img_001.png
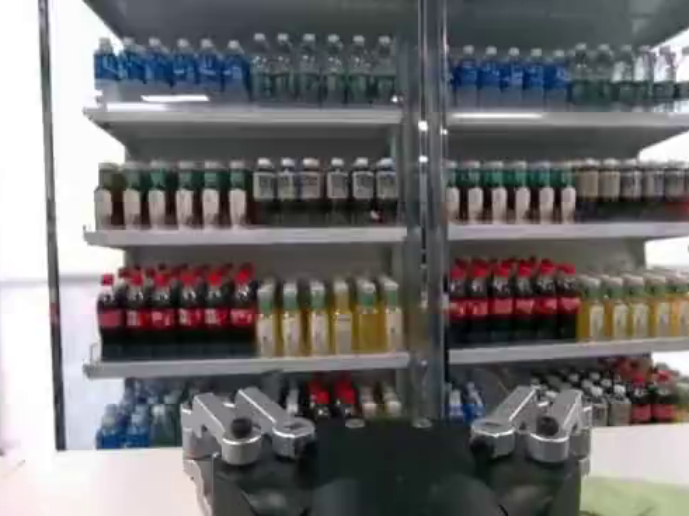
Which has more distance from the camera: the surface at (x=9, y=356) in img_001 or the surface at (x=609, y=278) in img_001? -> The surface at (x=9, y=356) in img_001 is further away.
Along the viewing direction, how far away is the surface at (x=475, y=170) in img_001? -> Its depth is about 1.40 metres.
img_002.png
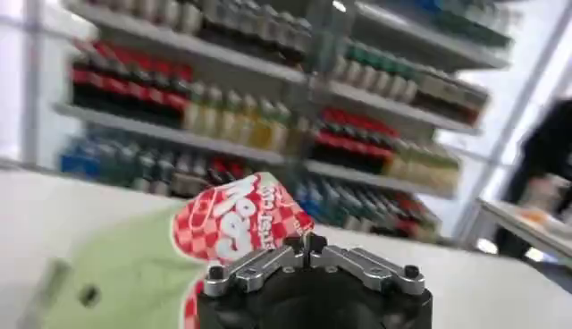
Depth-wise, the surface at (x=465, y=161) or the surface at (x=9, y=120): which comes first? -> The nearer one is the surface at (x=9, y=120).
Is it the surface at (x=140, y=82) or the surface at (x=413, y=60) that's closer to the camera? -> It's the surface at (x=140, y=82).
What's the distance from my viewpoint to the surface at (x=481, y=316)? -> I'd say 0.50 metres.
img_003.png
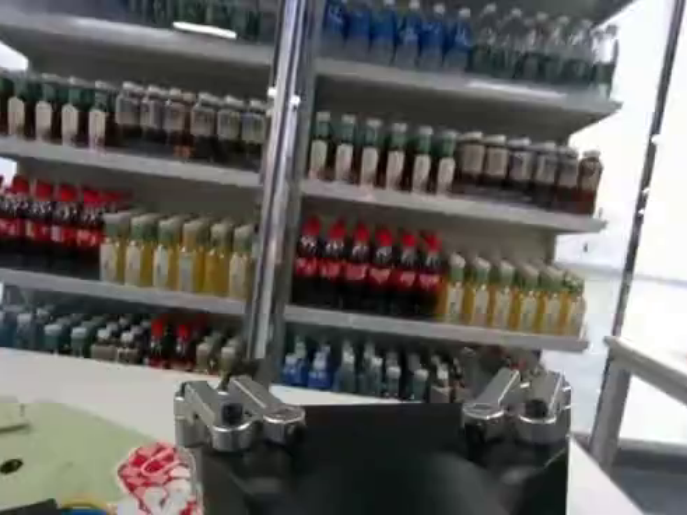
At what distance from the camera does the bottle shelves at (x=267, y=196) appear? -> Estimated at 1.22 metres.
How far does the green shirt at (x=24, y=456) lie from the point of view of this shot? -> About 0.39 metres.
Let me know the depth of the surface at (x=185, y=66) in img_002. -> About 1.31 metres from the camera.
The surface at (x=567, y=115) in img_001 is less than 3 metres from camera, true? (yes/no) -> yes
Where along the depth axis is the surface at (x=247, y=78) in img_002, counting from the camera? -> 1.47 metres or so.
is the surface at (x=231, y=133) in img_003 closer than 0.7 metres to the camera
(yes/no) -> no
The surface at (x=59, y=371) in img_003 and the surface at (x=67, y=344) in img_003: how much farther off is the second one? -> It's 0.79 metres farther away.
